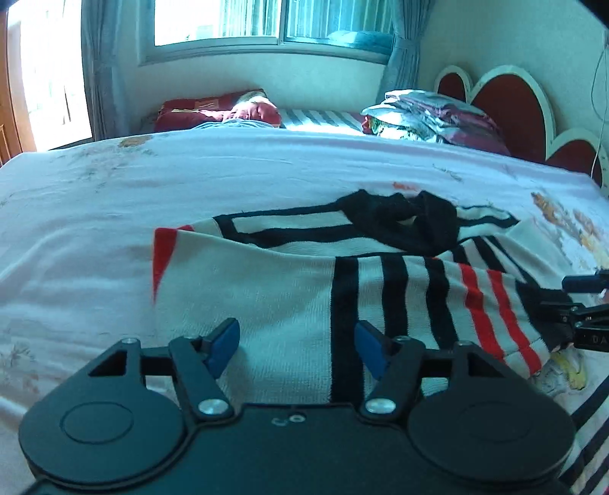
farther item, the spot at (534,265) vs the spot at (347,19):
the spot at (347,19)
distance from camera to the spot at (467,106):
109 cm
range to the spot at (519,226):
30 cm
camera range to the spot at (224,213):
28 cm
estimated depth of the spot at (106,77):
113 cm
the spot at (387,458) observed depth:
4 cm
